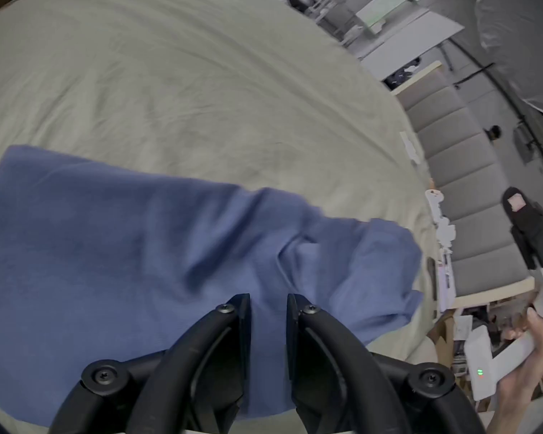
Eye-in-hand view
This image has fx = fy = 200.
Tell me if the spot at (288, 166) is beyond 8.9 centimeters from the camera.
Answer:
yes
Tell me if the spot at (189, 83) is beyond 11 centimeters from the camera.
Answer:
yes
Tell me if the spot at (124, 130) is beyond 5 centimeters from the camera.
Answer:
yes
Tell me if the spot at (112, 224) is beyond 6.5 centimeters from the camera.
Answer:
yes
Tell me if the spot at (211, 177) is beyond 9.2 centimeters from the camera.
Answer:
yes
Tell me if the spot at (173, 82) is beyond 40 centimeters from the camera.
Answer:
no
